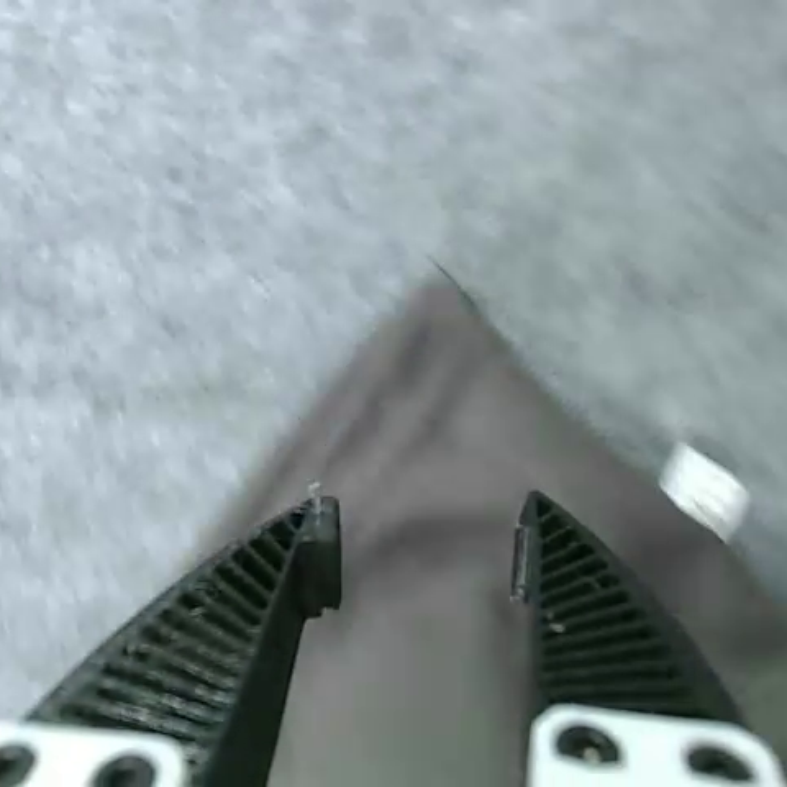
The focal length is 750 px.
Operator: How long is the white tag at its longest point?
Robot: Approx. 2.3 centimetres
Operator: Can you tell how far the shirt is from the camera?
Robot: Approx. 16.9 centimetres
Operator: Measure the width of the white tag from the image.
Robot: Approx. 1.3 centimetres
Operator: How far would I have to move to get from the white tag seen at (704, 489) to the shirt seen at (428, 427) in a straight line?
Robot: Approx. 6.4 centimetres
